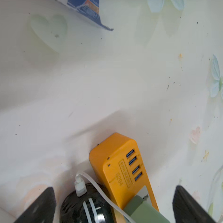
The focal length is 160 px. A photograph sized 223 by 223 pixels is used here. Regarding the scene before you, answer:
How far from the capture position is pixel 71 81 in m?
0.165

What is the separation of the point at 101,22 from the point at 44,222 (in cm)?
17.8

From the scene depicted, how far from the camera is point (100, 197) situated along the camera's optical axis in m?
0.169

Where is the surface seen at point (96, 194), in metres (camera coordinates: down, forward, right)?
(0.081, 0.169, -0.016)

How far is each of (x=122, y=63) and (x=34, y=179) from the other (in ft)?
0.502

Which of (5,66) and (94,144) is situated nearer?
(5,66)

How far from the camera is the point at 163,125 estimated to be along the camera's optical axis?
25.1 cm

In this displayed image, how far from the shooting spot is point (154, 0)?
21.9 cm

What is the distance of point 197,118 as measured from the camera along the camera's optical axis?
0.307m

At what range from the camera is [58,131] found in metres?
0.163

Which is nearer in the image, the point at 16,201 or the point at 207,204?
the point at 16,201

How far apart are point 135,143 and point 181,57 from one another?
0.173 metres

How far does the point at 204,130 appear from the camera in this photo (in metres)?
0.326

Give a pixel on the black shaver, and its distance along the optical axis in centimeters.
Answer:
(88, 219), 16.0 centimeters

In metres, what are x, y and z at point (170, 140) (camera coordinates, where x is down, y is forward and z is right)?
(0.045, 0.264, 0.100)

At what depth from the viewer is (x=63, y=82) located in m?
0.161

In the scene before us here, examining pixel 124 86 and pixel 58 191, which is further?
pixel 124 86

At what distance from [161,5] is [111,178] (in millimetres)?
234
